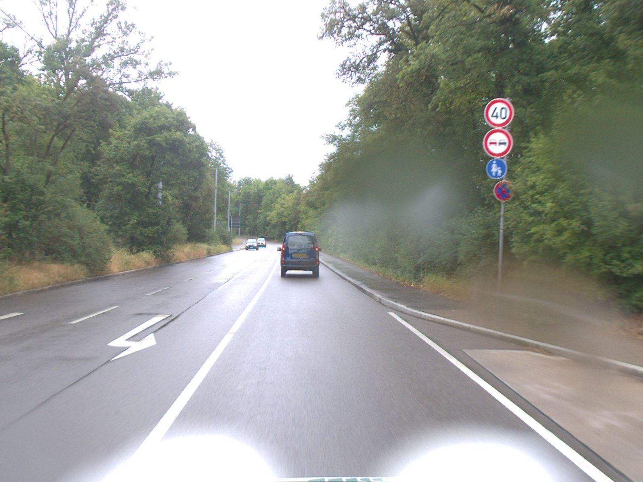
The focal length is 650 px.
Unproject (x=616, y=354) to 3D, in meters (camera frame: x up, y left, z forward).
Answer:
(-1.41, -3.85, 8.45)

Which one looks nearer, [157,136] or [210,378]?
[210,378]

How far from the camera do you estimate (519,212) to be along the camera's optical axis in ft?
41.9

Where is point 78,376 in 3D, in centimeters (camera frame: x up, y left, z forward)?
(-144, 271, 726)

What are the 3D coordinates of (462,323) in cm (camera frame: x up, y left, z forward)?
(-142, -254, 1169)

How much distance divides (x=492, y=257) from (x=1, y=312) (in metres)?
11.3

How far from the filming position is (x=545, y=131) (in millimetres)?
15047

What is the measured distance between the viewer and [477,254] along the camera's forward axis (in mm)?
16765

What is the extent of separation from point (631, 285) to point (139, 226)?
87.0ft

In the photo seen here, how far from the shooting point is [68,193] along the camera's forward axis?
20.0m

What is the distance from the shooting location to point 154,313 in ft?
43.0

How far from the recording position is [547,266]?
11.9 meters

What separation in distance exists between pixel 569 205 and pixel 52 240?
1830 centimetres

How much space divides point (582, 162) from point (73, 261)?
17376 mm

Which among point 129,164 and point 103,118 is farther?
point 129,164

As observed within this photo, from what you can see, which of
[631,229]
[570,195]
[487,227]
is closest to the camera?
[631,229]

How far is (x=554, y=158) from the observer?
12.5m

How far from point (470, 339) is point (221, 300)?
25.6 ft

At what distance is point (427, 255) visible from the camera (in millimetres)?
19806

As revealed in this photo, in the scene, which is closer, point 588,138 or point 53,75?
point 588,138

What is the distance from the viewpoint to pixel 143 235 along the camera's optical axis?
3391 centimetres

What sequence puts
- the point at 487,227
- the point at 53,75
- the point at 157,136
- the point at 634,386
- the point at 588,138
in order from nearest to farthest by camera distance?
the point at 634,386
the point at 588,138
the point at 487,227
the point at 53,75
the point at 157,136

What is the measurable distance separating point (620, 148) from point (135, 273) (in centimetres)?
2142
